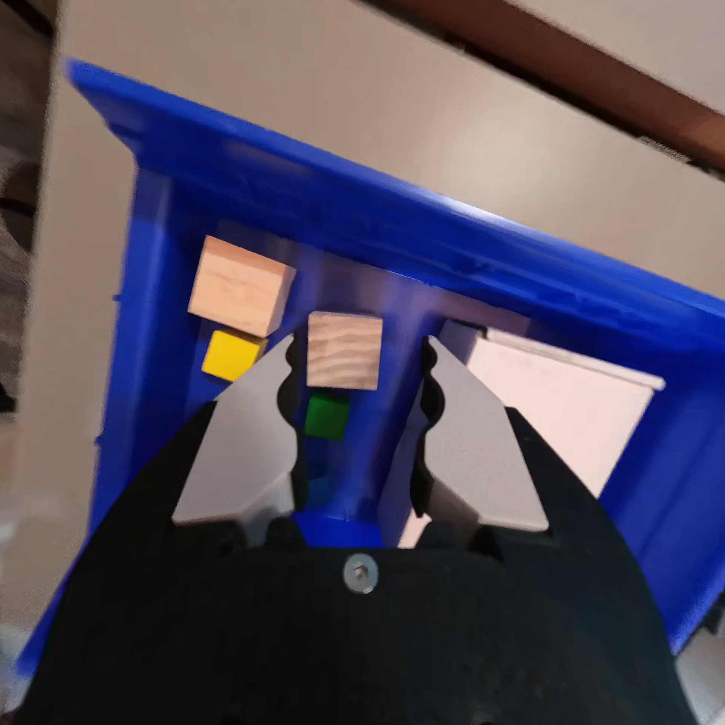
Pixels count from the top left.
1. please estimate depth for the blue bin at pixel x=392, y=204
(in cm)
Close to 9.7 cm.
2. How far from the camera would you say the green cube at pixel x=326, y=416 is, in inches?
About 7.3 in.
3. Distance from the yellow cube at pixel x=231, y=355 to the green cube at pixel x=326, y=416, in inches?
2.6 in or so.
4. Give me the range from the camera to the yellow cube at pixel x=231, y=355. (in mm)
Around 171 mm.
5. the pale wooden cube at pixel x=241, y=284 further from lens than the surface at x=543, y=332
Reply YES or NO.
NO
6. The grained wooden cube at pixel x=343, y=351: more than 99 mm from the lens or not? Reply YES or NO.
YES
